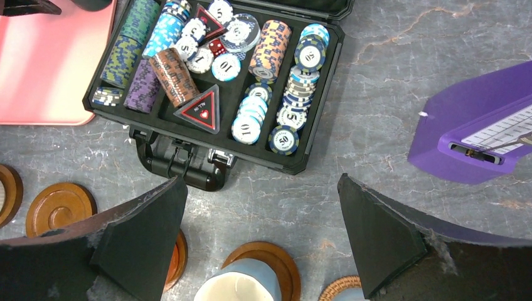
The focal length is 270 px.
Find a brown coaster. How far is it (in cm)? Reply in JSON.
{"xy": [63, 205], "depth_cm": 40.8}
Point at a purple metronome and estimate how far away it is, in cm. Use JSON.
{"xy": [475, 119], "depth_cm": 25.9}
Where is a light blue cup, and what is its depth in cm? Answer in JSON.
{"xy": [244, 281], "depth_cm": 25.4}
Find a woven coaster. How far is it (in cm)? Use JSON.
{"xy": [349, 281], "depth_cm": 34.4}
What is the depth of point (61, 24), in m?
0.483
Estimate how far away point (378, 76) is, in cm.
39.6
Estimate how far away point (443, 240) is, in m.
0.064
